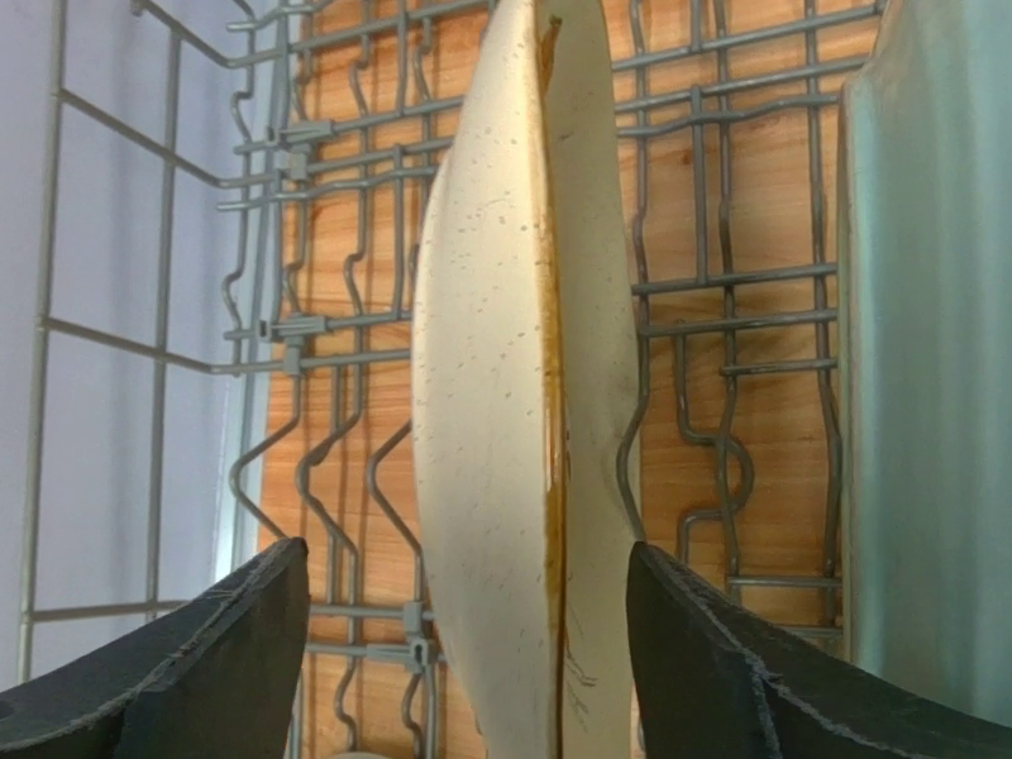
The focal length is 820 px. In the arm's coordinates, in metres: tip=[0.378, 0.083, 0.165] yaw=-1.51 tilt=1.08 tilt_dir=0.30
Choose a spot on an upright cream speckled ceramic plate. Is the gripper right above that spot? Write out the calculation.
Upright cream speckled ceramic plate: pixel (496, 475)
Spot straight below the gripper: (643, 579)
Error right in the image: about 0.017 m (as if seen from straight overhead; perspective puts the point's pixel left of the landing spot)
Error up in the image: about 0.013 m
Image right, in the arm's axes = (cos(yaw), sin(yaw)) = (cos(-1.51), sin(-1.51)) = (0.061, -0.998)
Image up, in the arm's axes = (-sin(yaw), cos(yaw)) = (0.998, 0.061)
Move = error right * image right + error up * image up = 0.017 * (0.061, -0.998) + 0.013 * (0.998, 0.061) = (0.014, -0.016) m
Target = tip + move = (0.378, 0.083) + (0.014, -0.016) = (0.392, 0.067) m
Distance to move = sqrt(0.014^2 + (-0.016)^2) = 0.021 m
Lined up (within 0.02 m)? 0.021 >= 0.02, so no
